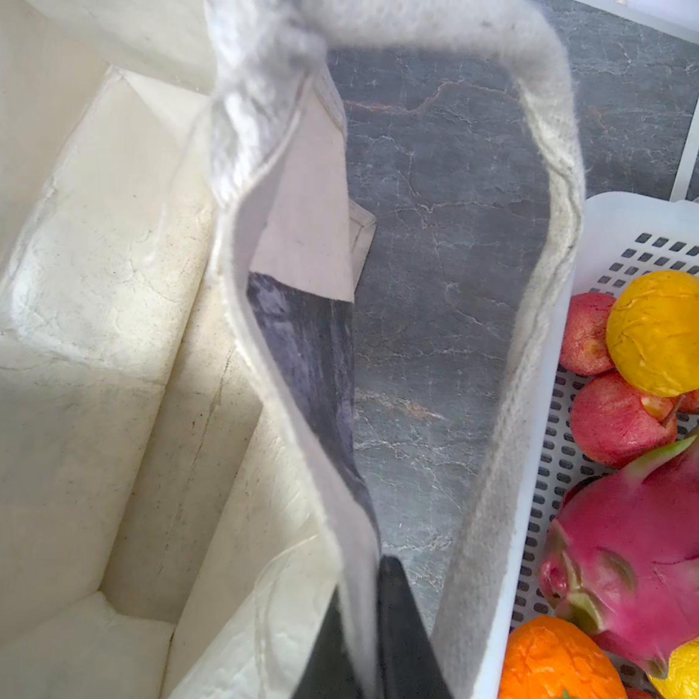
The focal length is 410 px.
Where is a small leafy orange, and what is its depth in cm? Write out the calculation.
Location: (559, 675)
Opposite edges: (502, 670), (616, 670)
Size in pixels = 616 - 502 = 114 px
True size: about 5.2 cm
Depth = focal length * true size / size in pixels = 410 * 5.2 / 114 = 18.7 cm
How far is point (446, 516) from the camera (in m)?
0.30
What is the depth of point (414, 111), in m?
0.38
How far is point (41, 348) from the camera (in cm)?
25.1
